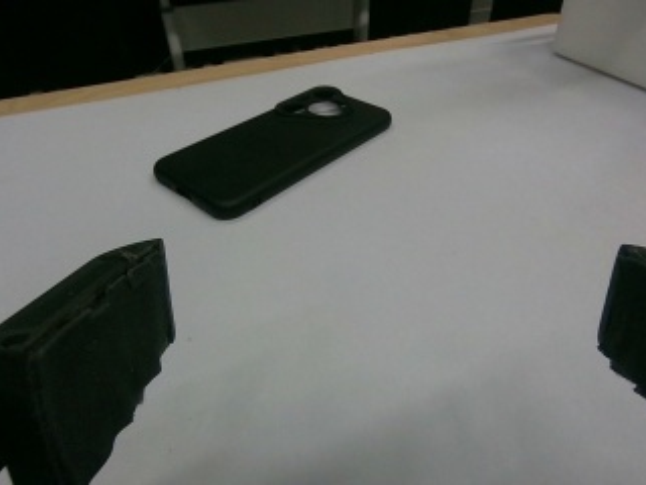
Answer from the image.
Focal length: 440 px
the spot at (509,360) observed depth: 176 mm
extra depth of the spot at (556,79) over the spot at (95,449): 334 mm
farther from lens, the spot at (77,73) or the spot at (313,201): the spot at (77,73)
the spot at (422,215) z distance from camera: 250 mm
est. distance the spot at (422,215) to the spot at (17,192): 244 mm
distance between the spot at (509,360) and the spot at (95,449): 157 mm
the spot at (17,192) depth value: 273 mm
